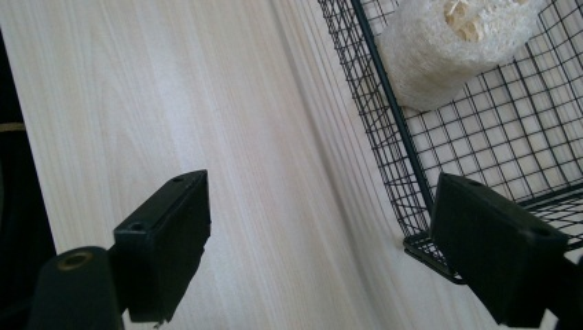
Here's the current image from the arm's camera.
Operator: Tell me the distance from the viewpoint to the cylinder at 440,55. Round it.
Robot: Looks like 14 cm.
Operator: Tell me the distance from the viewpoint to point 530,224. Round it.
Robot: Looks like 6 cm.
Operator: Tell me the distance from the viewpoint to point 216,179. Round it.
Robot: Looks like 22 cm.
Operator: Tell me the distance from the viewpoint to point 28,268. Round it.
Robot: Looks like 30 cm.
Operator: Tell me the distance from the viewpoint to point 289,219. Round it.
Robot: Looks like 21 cm.
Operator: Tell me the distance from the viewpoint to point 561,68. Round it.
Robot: Looks like 21 cm.
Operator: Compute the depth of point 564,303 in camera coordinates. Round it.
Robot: The depth is 6 cm.
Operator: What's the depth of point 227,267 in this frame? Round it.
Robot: 21 cm from the camera.
